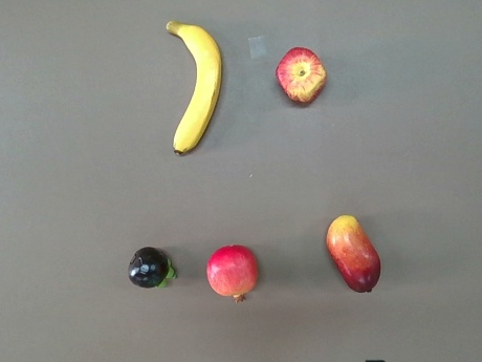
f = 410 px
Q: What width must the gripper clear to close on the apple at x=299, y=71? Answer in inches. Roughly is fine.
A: Around 3 inches
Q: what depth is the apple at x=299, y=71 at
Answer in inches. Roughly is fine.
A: Around 22 inches
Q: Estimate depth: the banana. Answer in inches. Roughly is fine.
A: Around 23 inches
